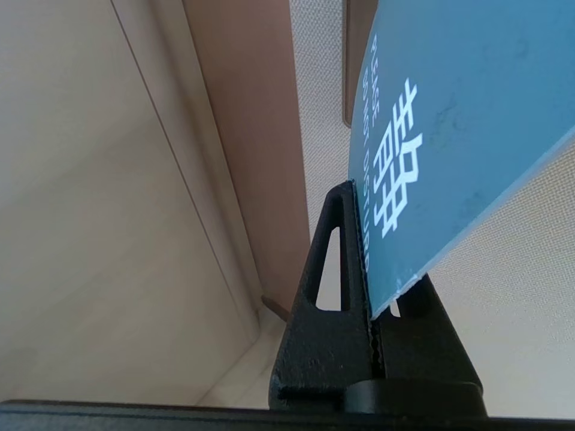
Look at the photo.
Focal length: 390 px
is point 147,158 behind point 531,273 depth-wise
Yes

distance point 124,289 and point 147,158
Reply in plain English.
About 0.207 m, straight-line.

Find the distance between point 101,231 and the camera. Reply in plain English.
Looks like 0.521 m.

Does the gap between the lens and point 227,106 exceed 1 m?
No

